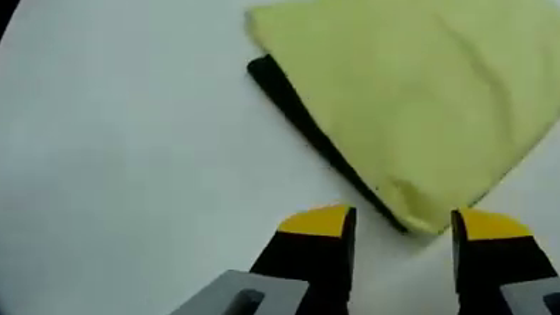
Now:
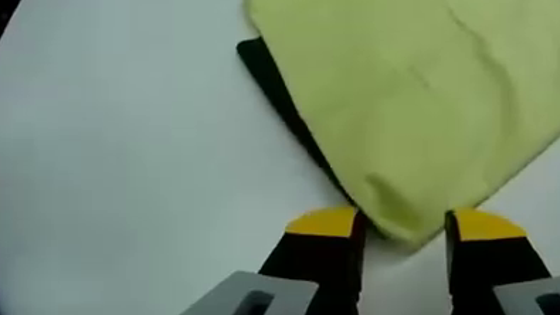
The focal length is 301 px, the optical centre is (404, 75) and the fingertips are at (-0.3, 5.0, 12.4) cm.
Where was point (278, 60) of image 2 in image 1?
[290, 77]
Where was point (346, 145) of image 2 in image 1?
[365, 154]
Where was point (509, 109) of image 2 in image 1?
[503, 108]
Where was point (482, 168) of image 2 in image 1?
[485, 165]
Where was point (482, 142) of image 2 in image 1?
[482, 141]
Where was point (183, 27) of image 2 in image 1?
[188, 47]
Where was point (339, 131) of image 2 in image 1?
[357, 141]
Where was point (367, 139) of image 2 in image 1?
[386, 148]
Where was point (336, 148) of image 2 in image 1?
[356, 157]
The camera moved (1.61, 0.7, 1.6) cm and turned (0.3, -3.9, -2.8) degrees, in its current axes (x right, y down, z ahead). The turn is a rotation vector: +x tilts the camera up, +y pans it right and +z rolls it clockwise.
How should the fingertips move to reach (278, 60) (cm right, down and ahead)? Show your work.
In image 1: (290, 77)
Lens distortion: small
With the camera's turn undone = (290, 77) rotated by (-0.3, 3.9, 2.8) degrees = (313, 74)
Disparity in x = 313 - 278 = 35 px
Pixels from centre = 313 - 404 = -91 px
Depth = (focal length × move right - pixels from centre × move ahead) / disparity = (301 × 1.61 - (-91) × 1.6) / 35 = (484.61 - (-145.6)) / 35 = 630.21 / 35 = 18.0 cm
Right of the camera ≈ -8.0 cm
Down from the camera ≈ -1.0 cm
From the fingertips = (right, down, depth) - fingertips = (-8.0, -1.0, 18.0) - (-0.3, 5.0, 12.4) = (-7.7, -6.0, 5.6) cm
Between the fingers? no
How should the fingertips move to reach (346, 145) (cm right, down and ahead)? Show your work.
In image 1: (365, 154)
Lens distortion: small
With the camera's turn undone = (365, 154) rotated by (-0.3, 3.9, 2.8) degrees = (382, 154)
Disparity in x = 382 - 346 = 36 px
Pixels from centre = 382 - 404 = -22 px
Depth = (focal length × move right - pixels from centre × move ahead) / disparity = (301 × 1.61 - (-22) × 1.6) / 36 = (484.61 - (-35.2)) / 36 = 519.81 / 36 = 14.4 cm
Right of the camera = (x - centre x) × depth / focal length = (346 - 404) × 14.4 / 301 = -2.8 cm
Down from the camera = (y - centre y) × depth / focal length = (145 - 75) × 14.4 / 301 = 3.3 cm
From the fingertips = (right, down, depth) - fingertips = (-2.8, 3.3, 14.4) - (-0.3, 5.0, 12.4) = (-2.5, -1.7, 2.0) cm
Between the fingers? no
